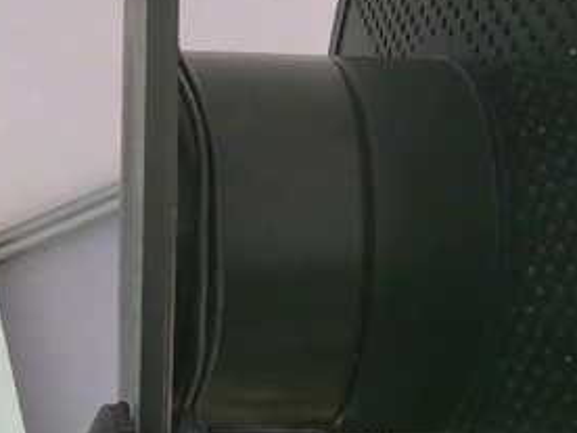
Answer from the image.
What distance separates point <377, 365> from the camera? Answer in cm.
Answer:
17.3 centimeters
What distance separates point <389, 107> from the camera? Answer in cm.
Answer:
18.0 centimeters
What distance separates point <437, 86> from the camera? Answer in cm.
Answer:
18.3 centimeters
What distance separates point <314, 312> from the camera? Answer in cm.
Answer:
17.0 centimeters
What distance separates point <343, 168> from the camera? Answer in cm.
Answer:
17.5 centimeters
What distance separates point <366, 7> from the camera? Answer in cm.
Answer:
22.3 centimeters
